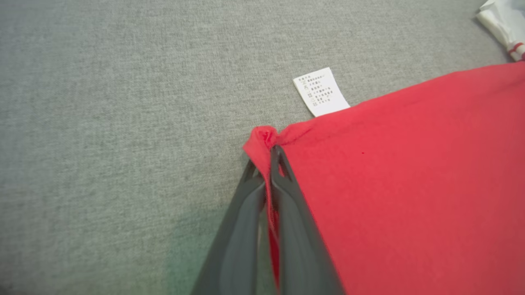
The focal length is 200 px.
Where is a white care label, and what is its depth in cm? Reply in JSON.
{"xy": [321, 92], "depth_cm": 12.5}
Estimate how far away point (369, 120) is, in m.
0.123
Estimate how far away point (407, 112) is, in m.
0.129
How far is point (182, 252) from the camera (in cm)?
8.8
